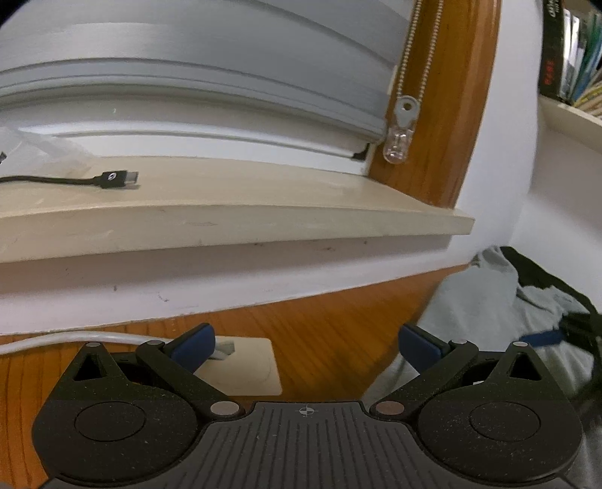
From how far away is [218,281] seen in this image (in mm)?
221

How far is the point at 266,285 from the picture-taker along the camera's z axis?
0.25 m

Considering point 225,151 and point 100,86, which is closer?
point 100,86

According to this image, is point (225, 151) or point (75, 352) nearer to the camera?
point (75, 352)

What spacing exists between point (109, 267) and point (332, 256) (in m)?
0.20

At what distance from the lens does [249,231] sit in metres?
0.16

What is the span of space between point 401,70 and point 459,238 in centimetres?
30.8

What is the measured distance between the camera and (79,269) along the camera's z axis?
0.15 meters

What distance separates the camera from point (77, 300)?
0.15 metres

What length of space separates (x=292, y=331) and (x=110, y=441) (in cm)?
20.2

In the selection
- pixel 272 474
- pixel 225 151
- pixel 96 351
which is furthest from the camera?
pixel 225 151

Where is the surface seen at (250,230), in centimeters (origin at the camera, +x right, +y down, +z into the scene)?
(-3.1, -1.5, 16.4)

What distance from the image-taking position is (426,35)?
25.4cm

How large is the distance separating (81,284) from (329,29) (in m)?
0.33

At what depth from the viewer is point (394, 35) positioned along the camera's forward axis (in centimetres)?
26.3

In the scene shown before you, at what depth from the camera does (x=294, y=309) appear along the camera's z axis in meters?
0.27

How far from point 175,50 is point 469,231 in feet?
1.39

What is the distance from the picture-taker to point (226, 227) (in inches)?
6.07

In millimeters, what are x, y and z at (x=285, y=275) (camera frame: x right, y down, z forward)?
(-17, 19, 259)

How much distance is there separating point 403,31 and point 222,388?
43.5 centimetres

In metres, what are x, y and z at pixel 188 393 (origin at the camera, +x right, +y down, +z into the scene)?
(-0.031, 0.037, 0.065)

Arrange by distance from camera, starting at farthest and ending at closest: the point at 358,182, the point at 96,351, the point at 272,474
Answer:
the point at 358,182
the point at 96,351
the point at 272,474

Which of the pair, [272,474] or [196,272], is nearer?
[272,474]
